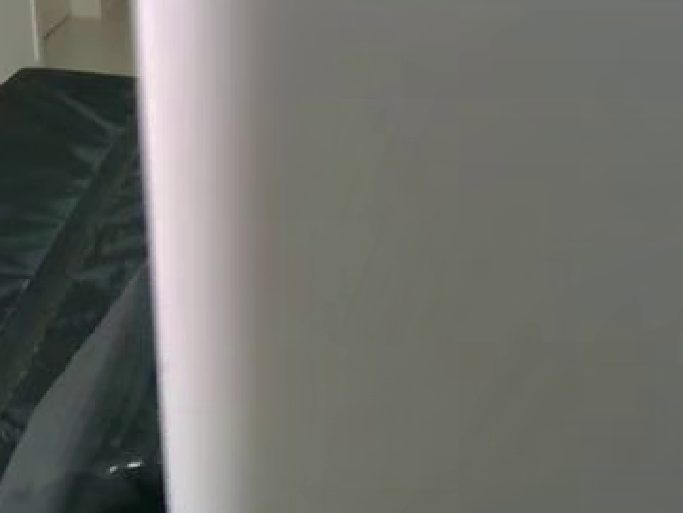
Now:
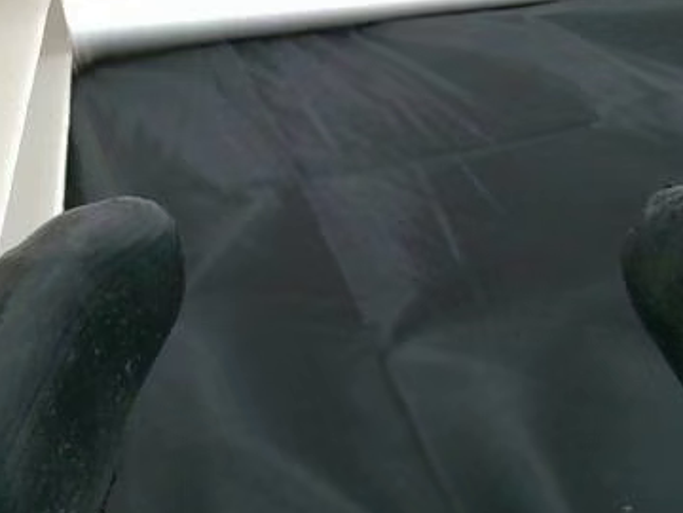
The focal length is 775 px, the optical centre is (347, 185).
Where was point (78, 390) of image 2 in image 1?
on the gripper
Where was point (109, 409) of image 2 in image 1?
on the gripper
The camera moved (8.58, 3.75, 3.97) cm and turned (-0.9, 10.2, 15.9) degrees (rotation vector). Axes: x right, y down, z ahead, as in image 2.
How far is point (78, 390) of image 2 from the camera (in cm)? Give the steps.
In image 1: it moves with the camera, so can't triangulate
Depth: about 6.8 cm
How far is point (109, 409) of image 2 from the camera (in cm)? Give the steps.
In image 1: it moves with the camera, so can't triangulate
Depth: about 7.5 cm
